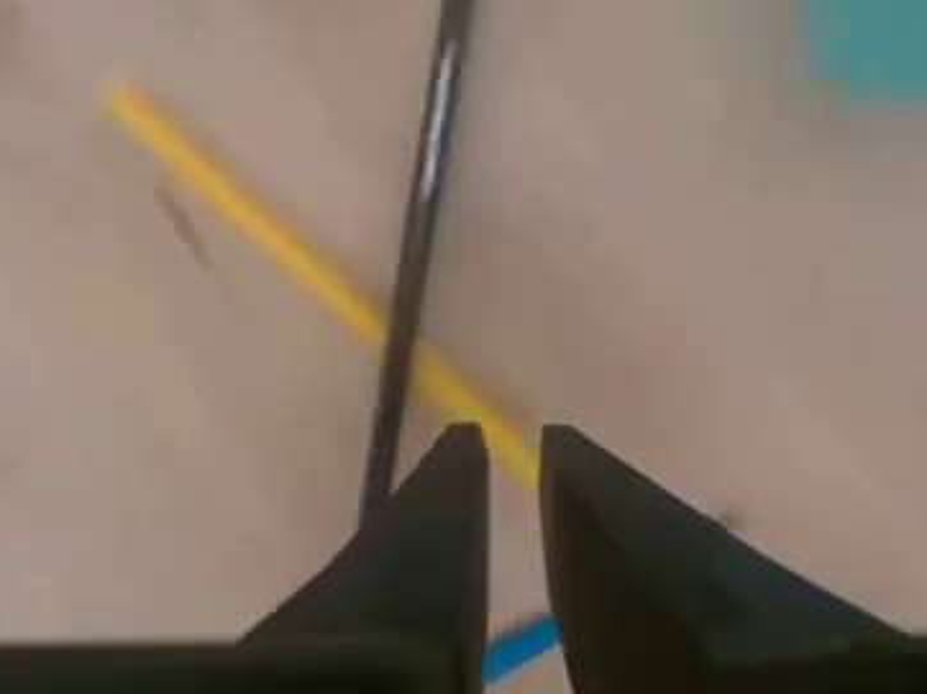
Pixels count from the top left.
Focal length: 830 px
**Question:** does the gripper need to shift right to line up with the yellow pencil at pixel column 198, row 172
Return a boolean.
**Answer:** False

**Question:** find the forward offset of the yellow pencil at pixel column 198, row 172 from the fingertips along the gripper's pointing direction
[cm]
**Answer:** I'd say 12.5cm.

